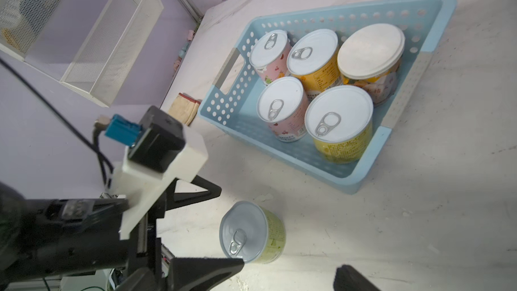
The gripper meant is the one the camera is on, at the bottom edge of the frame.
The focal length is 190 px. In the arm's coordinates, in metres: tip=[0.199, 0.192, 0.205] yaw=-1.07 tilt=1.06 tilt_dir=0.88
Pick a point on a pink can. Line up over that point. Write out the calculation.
Pink can: at (283, 104)
Going straight down, the gripper lands at: (328, 276)
Error right in the image ≈ -0.009 m
Error up in the image ≈ 0.212 m
Image right, in the arm's axes = (cos(yaw), sin(yaw)) = (cos(-1.07), sin(-1.07)) = (0.480, -0.877)
Image up, in the arm's axes = (-sin(yaw), cos(yaw)) = (0.877, 0.480)
Move = error right × image right + error up × image up = -0.009 × (0.480, -0.877) + 0.212 × (0.877, 0.480) = (0.182, 0.110) m
Target = tip + move = (0.199, 0.192) + (0.182, 0.110) = (0.381, 0.302) m
Length of the move = √(0.182² + 0.110²) = 0.213 m
Lined up before the move (within 0.02 m)? 0.213 ≥ 0.02, so no
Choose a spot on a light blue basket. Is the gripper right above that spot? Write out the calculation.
Light blue basket: at (422, 17)
Going straight down, the gripper lands at: (328, 276)
Error right in the image ≈ 0.160 m
Error up in the image ≈ 0.240 m
Image right, in the arm's axes = (cos(yaw), sin(yaw)) = (cos(-1.07), sin(-1.07)) = (0.480, -0.877)
Image up, in the arm's axes = (-sin(yaw), cos(yaw)) = (0.877, 0.480)
Move = error right × image right + error up × image up = 0.160 × (0.480, -0.877) + 0.240 × (0.877, 0.480) = (0.287, -0.025) m
Target = tip + move = (0.199, 0.192) + (0.287, -0.025) = (0.486, 0.167) m
Length of the move = √(0.287² + (-0.025)²) = 0.288 m
Lined up (within 0.02 m)? 0.288 ≥ 0.02, so no
